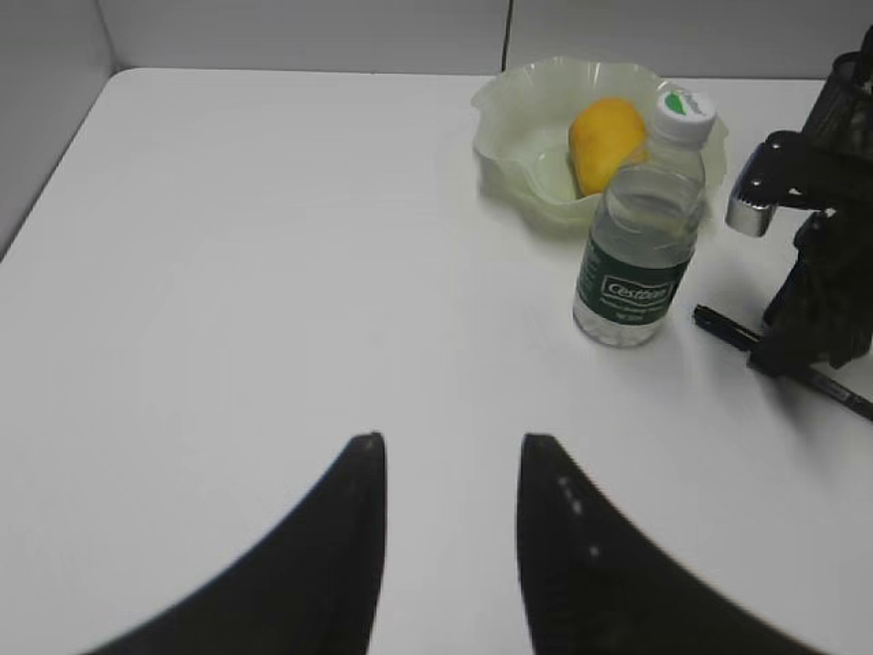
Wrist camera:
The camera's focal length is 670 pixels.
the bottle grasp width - 6 centimeters.
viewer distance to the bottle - 38 centimeters.
